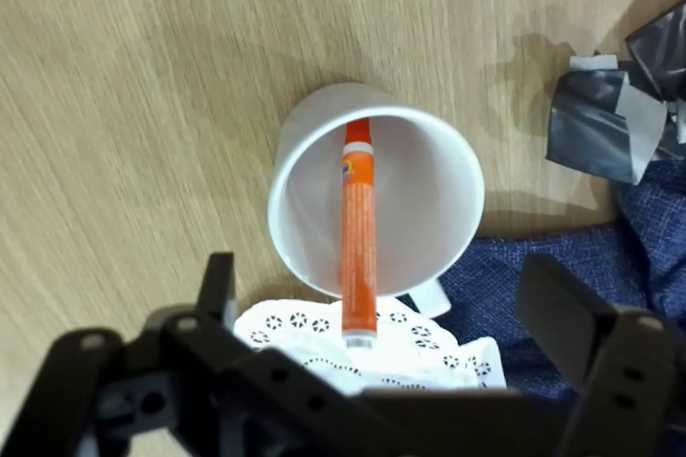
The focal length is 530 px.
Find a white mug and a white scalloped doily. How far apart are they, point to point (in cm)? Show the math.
White mug: at (427, 165), depth ≈ 26.3 cm
White scalloped doily: at (417, 359), depth ≈ 35.5 cm
Gap across the image ≈ 12.3 cm
Depth gap = 35.5 − 26.3 = 9.2 cm
Distance = √(gap across the image² + depth gap²) = √(12.3² + 9.2²) = 15.4 cm
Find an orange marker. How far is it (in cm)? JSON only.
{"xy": [356, 277], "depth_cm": 23.6}
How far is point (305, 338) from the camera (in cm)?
36.0
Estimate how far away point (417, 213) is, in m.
0.271
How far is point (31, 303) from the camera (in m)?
0.345
